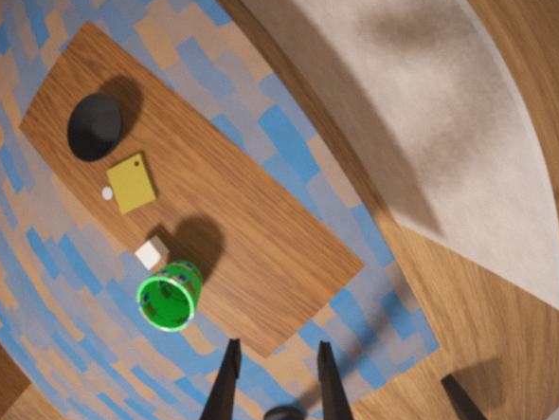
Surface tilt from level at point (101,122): 0°
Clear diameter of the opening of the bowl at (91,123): 10.3 centimetres
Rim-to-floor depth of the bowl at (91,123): 4.3 centimetres
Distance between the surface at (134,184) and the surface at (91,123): 13.6 centimetres
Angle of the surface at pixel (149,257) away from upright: 90°
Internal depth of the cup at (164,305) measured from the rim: 8.7 centimetres
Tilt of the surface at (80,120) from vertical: 24°
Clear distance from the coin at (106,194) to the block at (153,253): 9.7 centimetres
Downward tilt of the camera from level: 81°
